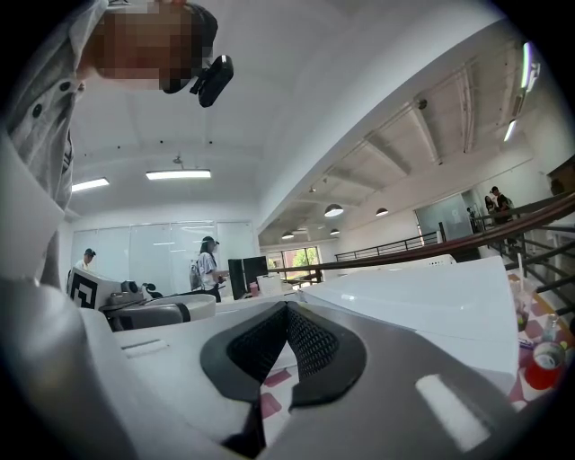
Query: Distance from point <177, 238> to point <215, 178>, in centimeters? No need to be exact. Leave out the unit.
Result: 186
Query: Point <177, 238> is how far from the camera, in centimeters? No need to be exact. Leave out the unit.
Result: 269
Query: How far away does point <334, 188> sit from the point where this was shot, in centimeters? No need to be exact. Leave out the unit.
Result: 498
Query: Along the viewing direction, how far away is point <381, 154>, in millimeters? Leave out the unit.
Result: 3223
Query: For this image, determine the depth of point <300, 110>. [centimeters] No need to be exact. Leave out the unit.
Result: 156
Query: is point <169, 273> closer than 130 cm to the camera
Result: no
